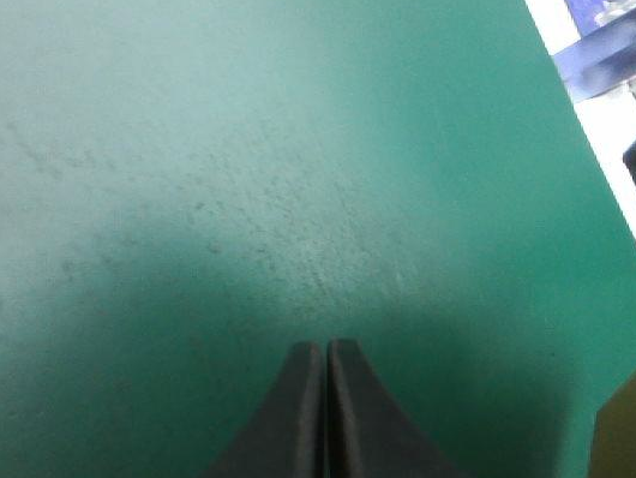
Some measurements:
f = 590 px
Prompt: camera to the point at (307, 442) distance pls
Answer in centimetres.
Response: 8.2 cm.

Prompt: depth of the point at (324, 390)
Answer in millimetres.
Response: 103 mm.

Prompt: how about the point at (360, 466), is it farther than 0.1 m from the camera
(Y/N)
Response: N.

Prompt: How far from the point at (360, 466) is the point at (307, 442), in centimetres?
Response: 1.0 cm.

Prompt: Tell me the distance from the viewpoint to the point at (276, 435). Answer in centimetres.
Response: 8.2 cm.

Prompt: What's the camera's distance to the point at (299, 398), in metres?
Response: 0.092 m.

